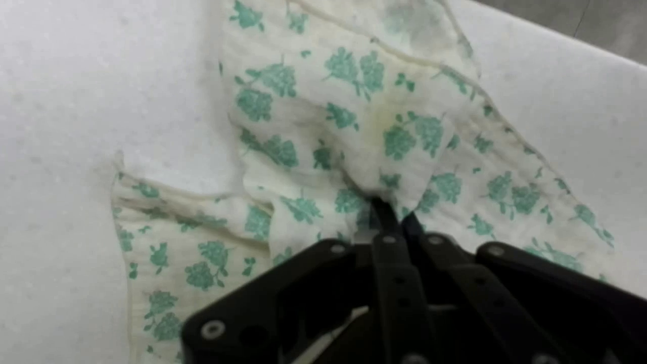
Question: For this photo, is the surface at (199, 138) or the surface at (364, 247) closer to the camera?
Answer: the surface at (364, 247)

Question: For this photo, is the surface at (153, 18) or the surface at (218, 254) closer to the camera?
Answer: the surface at (153, 18)

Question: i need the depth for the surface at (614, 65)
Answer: 6.5 inches

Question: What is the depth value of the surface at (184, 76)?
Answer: 6.2 inches

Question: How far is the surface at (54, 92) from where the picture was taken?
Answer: 6.1 inches

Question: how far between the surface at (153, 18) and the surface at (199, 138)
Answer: 2.0 inches

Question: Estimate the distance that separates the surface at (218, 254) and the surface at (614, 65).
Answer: 7.8 inches

